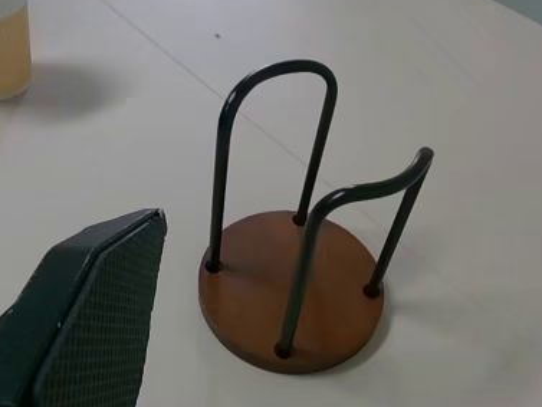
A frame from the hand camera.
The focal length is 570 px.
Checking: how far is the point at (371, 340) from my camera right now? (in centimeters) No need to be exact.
30 cm
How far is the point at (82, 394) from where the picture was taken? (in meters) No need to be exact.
0.07 m
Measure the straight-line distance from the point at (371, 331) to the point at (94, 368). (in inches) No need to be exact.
9 in
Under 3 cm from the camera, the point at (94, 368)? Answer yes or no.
no
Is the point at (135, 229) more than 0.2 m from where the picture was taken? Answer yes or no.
no
